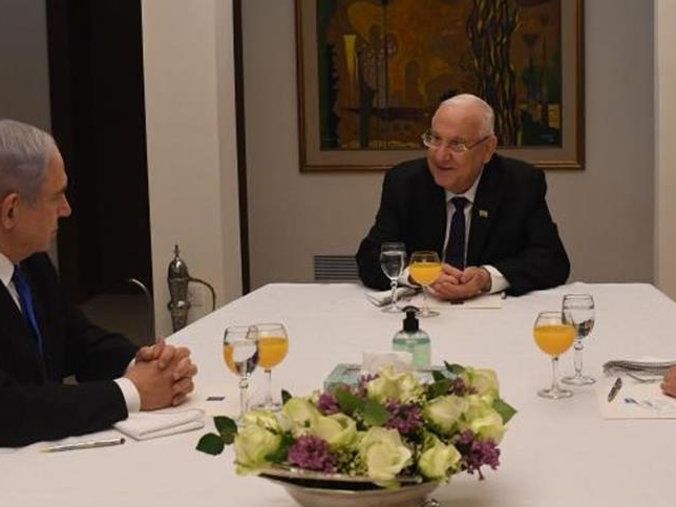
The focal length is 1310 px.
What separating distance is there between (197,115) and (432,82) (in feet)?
6.50

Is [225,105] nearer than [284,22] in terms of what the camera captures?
Yes

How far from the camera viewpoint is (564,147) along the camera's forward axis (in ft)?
24.5

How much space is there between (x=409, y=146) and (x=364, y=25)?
0.74 m

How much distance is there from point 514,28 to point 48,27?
9.10 ft

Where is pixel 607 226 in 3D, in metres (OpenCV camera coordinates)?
(1.56, -0.16, 7.51)

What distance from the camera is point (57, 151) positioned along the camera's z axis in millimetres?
2782

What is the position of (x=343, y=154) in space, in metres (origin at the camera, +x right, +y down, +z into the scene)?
(0.03, -0.58, 7.63)

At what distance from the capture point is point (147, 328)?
25.1ft

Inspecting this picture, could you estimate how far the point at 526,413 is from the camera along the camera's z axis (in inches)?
96.7

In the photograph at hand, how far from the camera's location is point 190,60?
5.89 m

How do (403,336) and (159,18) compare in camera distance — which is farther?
(159,18)

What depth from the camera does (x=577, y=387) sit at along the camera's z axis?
104 inches

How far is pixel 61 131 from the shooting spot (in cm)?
795

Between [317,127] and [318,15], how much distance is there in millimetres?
648

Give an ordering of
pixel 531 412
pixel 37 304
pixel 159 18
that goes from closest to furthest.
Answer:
1. pixel 531 412
2. pixel 37 304
3. pixel 159 18

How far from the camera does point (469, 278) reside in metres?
3.71

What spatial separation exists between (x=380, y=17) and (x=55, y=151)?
16.1ft

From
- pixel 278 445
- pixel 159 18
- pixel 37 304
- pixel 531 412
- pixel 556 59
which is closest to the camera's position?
pixel 278 445

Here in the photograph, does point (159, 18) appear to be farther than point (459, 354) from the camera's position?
Yes

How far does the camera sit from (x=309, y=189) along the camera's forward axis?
771cm

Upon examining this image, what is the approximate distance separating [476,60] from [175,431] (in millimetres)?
5332

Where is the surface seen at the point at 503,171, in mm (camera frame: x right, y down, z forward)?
(556, -275, 4381)
